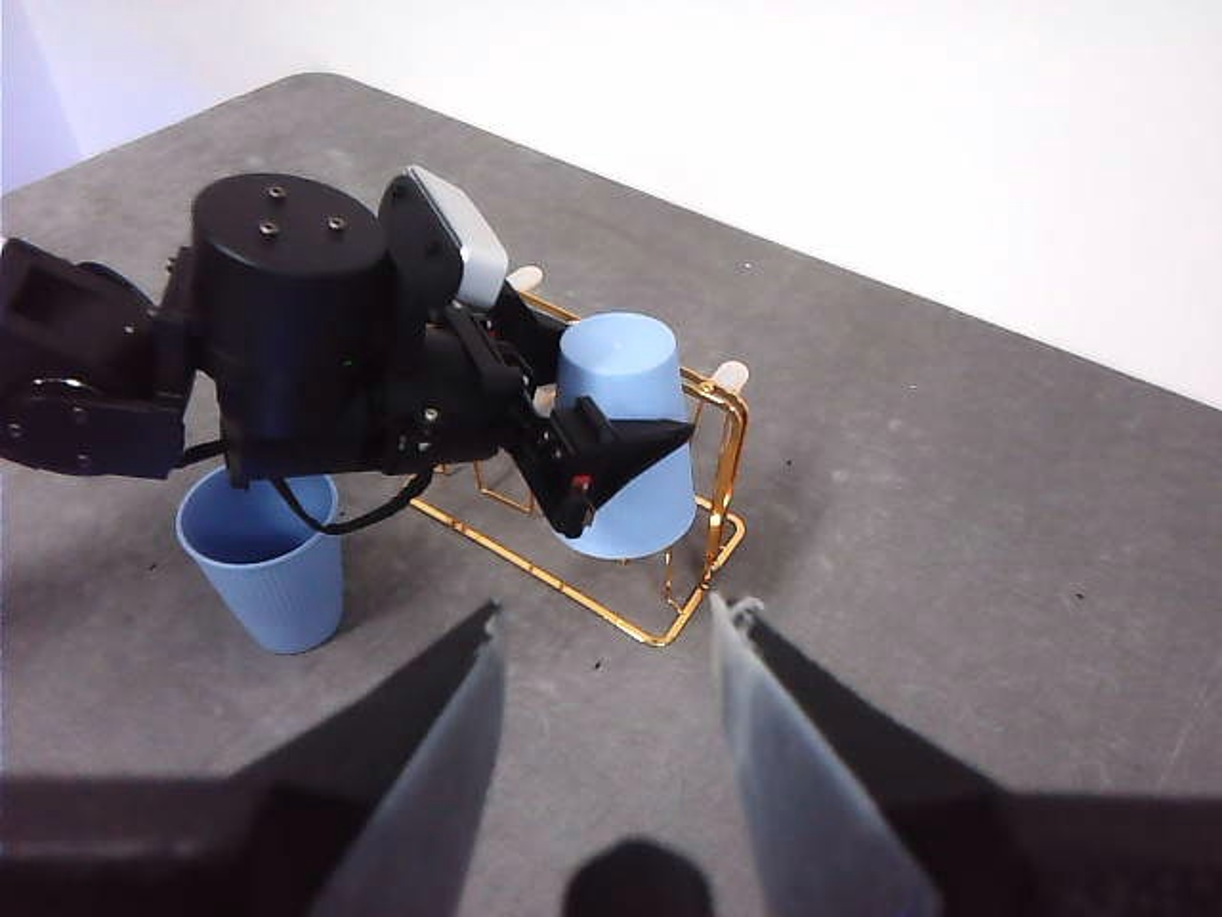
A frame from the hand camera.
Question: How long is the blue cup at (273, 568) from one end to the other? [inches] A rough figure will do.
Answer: 5 inches.

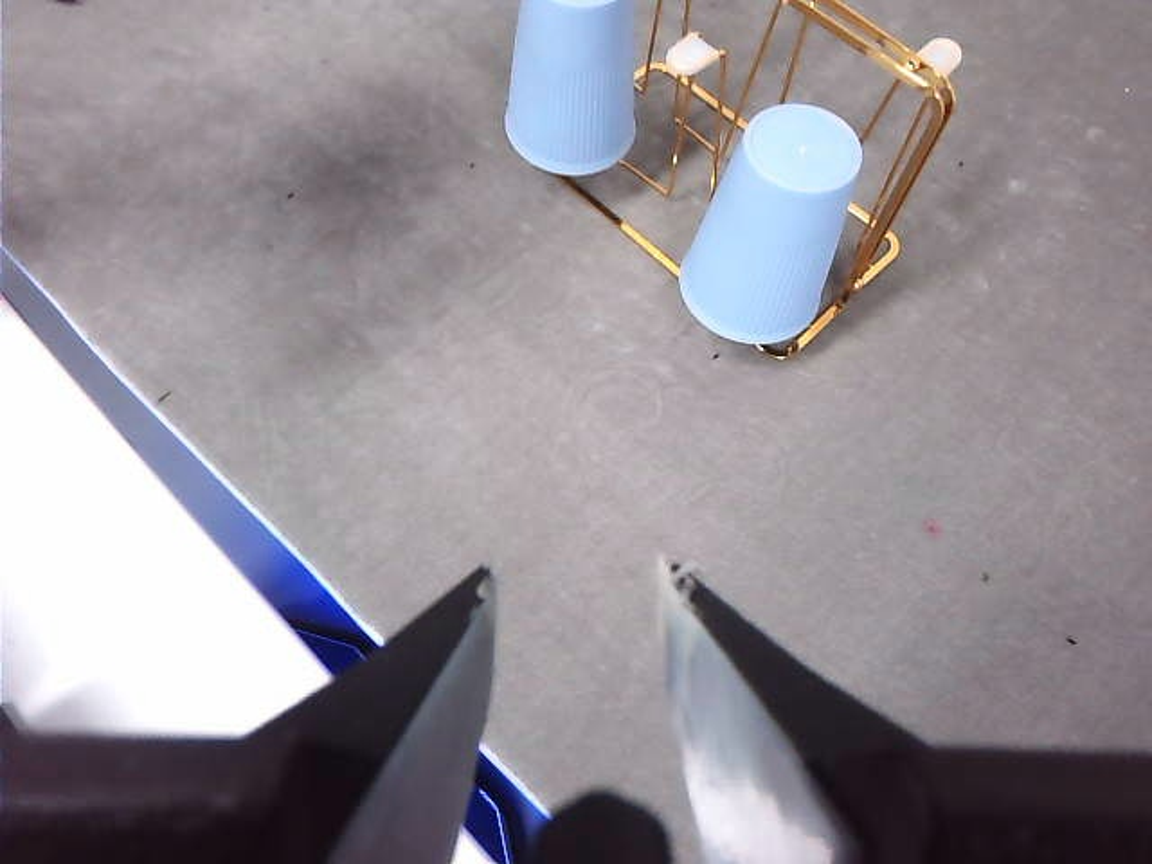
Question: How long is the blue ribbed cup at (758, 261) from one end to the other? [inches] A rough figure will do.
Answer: 5 inches.

